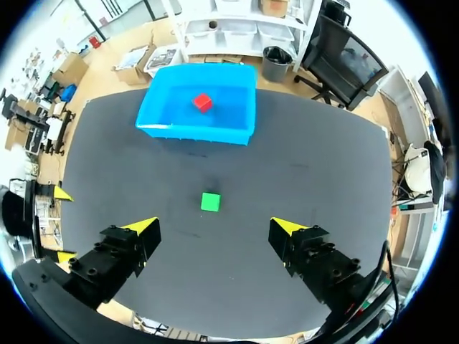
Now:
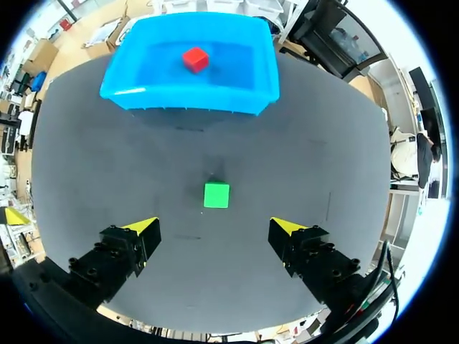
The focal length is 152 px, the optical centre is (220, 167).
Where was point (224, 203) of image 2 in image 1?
[215, 208]
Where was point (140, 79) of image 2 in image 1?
[163, 116]
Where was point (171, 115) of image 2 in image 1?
[184, 144]
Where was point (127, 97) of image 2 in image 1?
[154, 129]
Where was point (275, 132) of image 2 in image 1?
[260, 158]
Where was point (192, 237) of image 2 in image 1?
[192, 234]
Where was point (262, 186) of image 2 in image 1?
[247, 199]
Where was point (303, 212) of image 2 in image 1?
hidden
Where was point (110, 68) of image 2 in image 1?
[141, 107]
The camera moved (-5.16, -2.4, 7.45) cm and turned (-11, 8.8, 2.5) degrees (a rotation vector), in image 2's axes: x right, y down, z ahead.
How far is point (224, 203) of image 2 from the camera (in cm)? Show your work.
In image 1: (215, 208)
Lens distortion: small
Without the rotation = (215, 208) rotated by (11, -8.8, -2.5) degrees = (193, 179)
Parallax in x = 193 - 224 = -31 px
Pixels from centre = 193 - 220 = -27 px
Depth = (focal length · move right - pixels from centre · move ahead) / parallax = (152 · (-5.16) - (-27) · 7.45) / (-31) = (-784.32 - (-201.15)) / (-31) = -583.17 / (-31) = 18.8 cm
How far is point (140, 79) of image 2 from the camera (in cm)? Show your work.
In image 1: (163, 116)
Lens distortion: too large to triangulate
Estimated depth ≈ 20.0 cm
